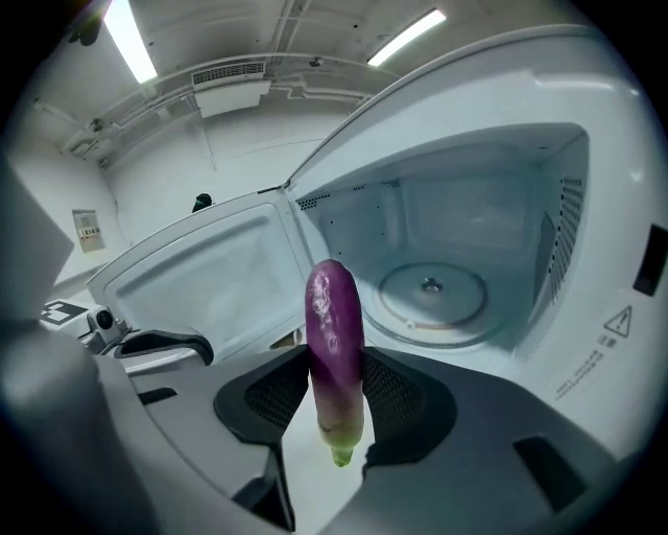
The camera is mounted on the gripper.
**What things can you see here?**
Eggplant, microwave, gripper, ceiling lights, pipes, wall vent

**Camera distance of the swung-out door @ (199, 277)?**
0.182 meters

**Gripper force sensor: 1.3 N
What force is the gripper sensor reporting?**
The gripper force sensor reads 1.3 N.

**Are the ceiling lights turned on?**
Yes, the ceiling lights are glowing.

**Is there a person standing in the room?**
No, nobody is visible.

